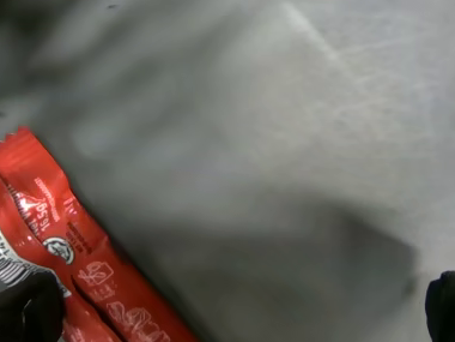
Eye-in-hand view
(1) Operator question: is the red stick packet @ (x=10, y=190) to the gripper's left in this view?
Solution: yes
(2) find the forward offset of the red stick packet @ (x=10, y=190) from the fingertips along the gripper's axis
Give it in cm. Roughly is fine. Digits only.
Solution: 1
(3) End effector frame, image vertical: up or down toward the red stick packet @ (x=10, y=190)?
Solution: up
